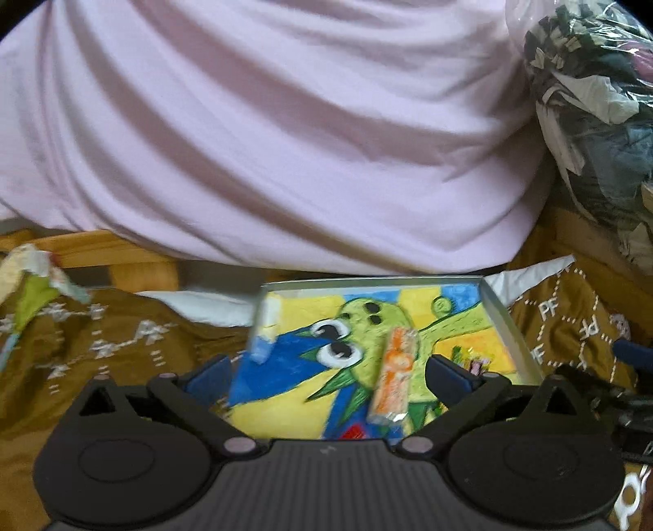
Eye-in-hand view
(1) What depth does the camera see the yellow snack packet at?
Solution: around 353 mm
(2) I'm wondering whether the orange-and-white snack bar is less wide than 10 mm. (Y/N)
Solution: N
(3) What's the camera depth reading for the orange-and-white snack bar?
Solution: around 320 mm
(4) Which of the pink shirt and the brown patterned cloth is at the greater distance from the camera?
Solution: the pink shirt
